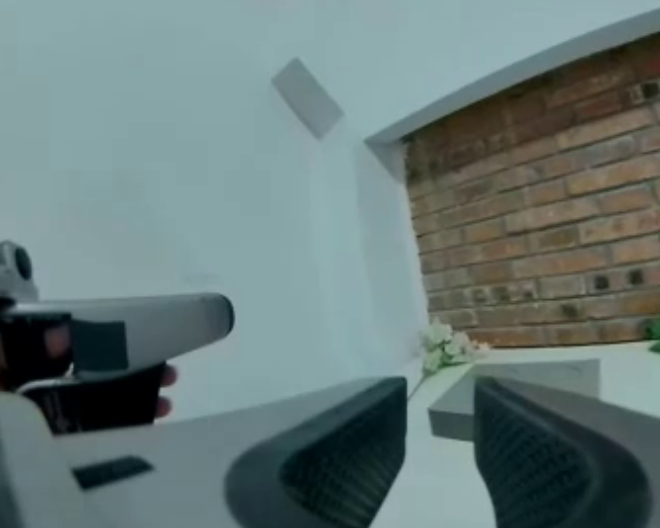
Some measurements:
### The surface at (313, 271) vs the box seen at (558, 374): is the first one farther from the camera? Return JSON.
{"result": true}

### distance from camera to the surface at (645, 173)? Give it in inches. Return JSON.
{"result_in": 14.4}

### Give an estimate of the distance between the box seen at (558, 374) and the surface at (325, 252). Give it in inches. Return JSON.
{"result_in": 26.9}

